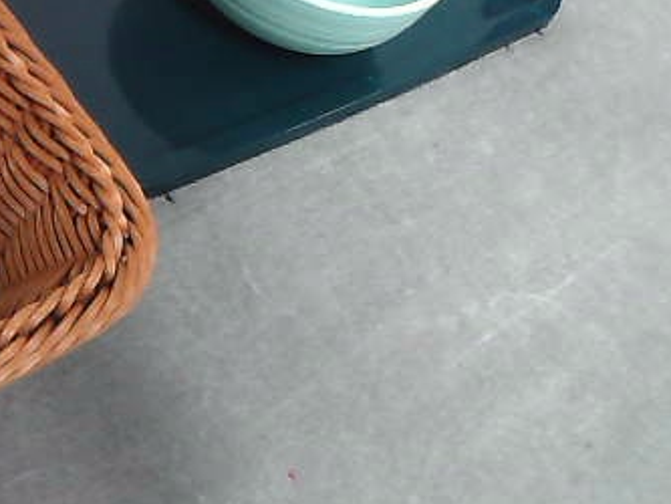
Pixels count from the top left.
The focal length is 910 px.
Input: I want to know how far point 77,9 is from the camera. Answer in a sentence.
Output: The estimated depth of point 77,9 from the camera is 14 inches.
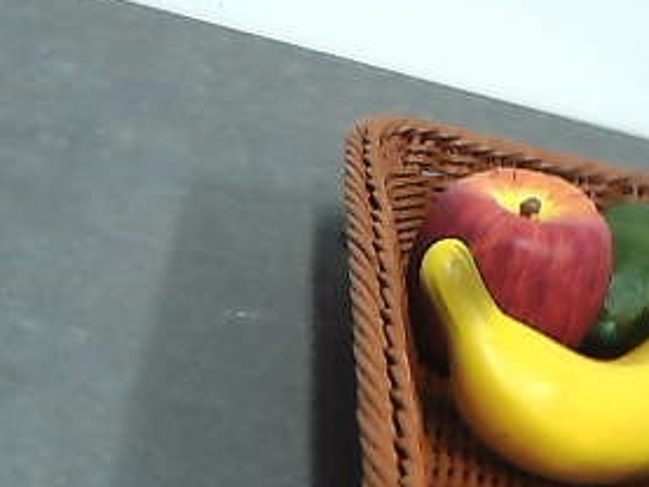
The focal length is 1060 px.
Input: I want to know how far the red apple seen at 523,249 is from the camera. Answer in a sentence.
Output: The estimated depth of the red apple seen at 523,249 from the camera is 14 inches.
